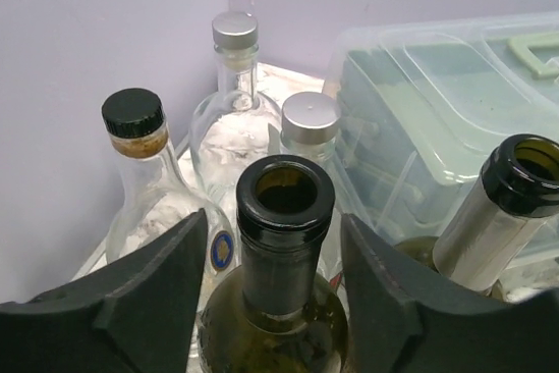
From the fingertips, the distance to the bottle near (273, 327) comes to 1.6in.
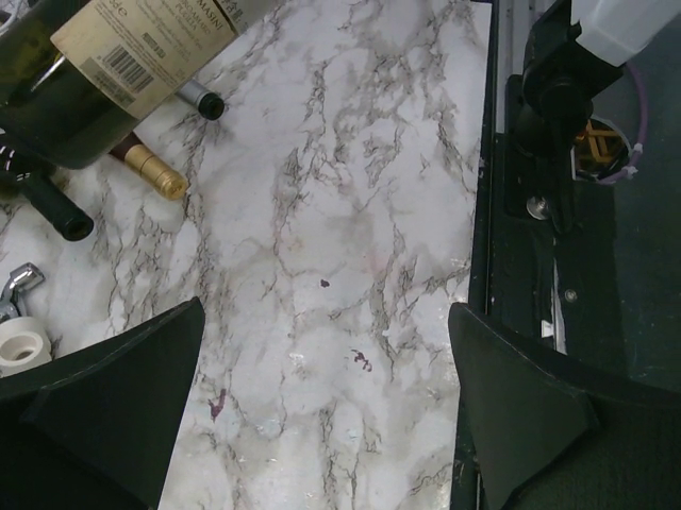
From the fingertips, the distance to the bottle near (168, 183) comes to 12.8in.
